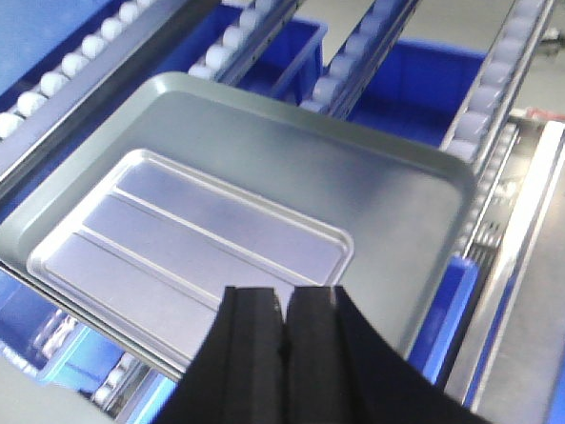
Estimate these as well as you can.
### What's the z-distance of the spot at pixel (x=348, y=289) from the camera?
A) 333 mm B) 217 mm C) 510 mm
A) 333 mm

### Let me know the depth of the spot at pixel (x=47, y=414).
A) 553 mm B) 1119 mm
B) 1119 mm

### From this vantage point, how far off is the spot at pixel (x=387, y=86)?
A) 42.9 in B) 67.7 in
A) 42.9 in

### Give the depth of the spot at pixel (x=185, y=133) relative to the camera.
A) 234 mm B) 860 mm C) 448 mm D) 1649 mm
C) 448 mm

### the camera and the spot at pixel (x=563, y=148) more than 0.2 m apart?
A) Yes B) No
A) Yes

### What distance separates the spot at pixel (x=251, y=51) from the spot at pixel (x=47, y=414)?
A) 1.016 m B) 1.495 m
A) 1.016 m

